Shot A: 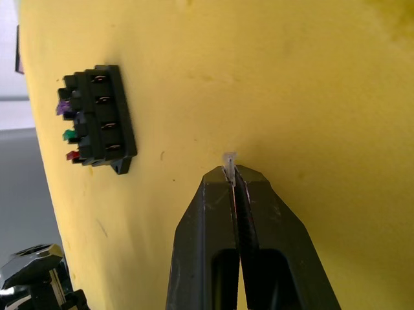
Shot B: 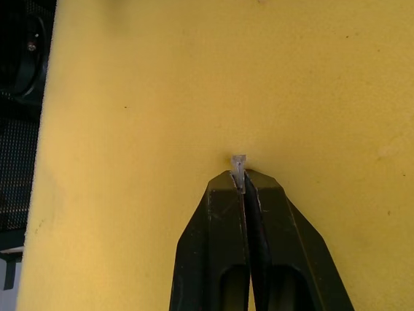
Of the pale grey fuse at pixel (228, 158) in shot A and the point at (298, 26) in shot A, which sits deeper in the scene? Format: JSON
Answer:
{"answer": "pale grey fuse at pixel (228, 158) in shot A"}
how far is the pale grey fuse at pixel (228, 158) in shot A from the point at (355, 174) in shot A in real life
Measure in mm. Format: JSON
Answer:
{"answer_mm": 44}
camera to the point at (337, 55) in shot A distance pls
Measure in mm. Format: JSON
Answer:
{"answer_mm": 65}
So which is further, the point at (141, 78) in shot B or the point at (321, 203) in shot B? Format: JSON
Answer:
{"answer": "point at (141, 78) in shot B"}
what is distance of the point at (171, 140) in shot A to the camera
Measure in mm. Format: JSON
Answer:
{"answer_mm": 132}
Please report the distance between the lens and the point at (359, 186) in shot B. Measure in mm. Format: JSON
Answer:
{"answer_mm": 78}
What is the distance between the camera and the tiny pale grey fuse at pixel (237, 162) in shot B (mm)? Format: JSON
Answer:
{"answer_mm": 98}
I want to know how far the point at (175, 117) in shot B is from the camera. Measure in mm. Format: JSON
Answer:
{"answer_mm": 114}
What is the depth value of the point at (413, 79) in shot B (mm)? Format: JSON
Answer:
{"answer_mm": 73}
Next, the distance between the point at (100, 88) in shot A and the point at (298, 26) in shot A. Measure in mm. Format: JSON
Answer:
{"answer_mm": 137}
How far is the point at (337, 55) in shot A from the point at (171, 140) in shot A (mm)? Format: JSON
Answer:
{"answer_mm": 87}
